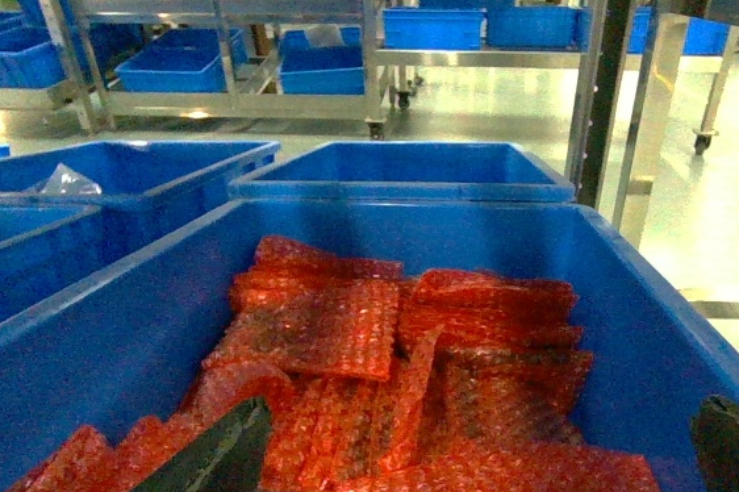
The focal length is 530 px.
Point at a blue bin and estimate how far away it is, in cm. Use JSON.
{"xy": [489, 171], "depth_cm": 95.5}
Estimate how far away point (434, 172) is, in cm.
95.9
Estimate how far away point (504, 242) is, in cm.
52.7
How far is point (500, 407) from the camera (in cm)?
37.0
